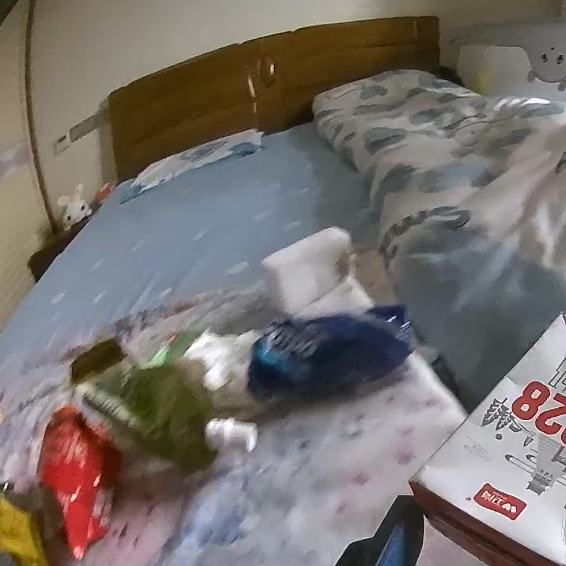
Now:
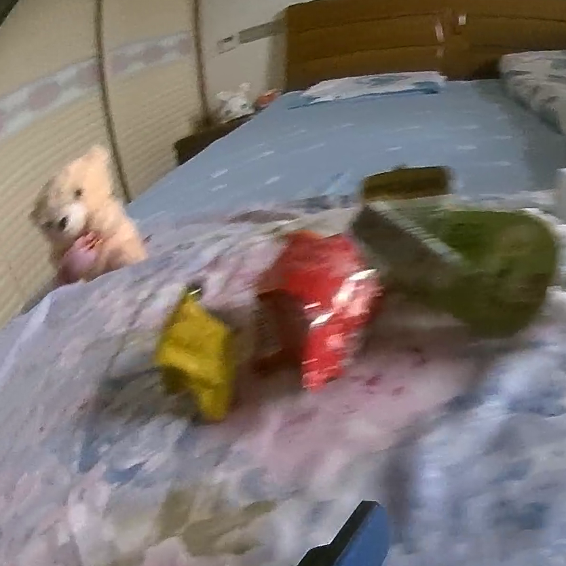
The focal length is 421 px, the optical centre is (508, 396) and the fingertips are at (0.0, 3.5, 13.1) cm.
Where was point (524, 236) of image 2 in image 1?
[171, 387]
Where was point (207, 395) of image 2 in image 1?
out of view
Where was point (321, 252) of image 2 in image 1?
[60, 440]
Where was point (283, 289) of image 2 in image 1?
[44, 481]
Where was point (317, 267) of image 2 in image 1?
[59, 456]
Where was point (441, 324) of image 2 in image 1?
[161, 468]
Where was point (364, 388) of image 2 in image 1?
[119, 541]
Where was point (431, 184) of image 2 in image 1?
[108, 358]
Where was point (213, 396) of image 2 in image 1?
out of view
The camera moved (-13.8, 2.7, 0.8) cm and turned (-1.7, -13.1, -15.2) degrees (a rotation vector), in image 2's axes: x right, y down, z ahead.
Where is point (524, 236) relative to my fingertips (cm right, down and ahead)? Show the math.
Same point in image 1: (171, 387)
Lens distortion: too large to triangulate
Estimated depth ≈ 20.1 cm
Right of the camera ≈ 0.8 cm
Down from the camera ≈ -8.1 cm
From the fingertips = (right, down, depth) - fingertips = (0.8, -8.1, 20.1) - (0.0, 3.5, 13.1) = (0.8, -11.6, 7.0) cm
If I closed now, would that point be between the fingertips? no
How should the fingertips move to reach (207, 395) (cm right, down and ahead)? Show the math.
Same point in image 1: out of view, so can't triangulate
Estimated depth ≈ 17.8 cm
Right of the camera ≈ -15.7 cm
Down from the camera ≈ -0.1 cm
From the fingertips = (right, down, depth) - fingertips = (-15.7, -0.1, 17.8) - (0.0, 3.5, 13.1) = (-15.7, -3.6, 4.7) cm
If I closed now, would that point be between the fingertips? no
